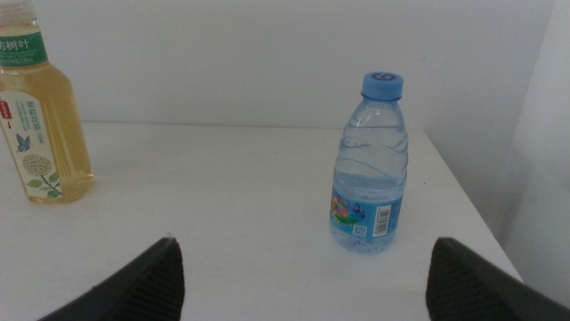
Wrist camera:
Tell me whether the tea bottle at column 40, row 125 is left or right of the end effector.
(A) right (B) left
(B) left
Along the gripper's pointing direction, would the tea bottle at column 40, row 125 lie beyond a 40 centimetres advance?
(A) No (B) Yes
(A) No
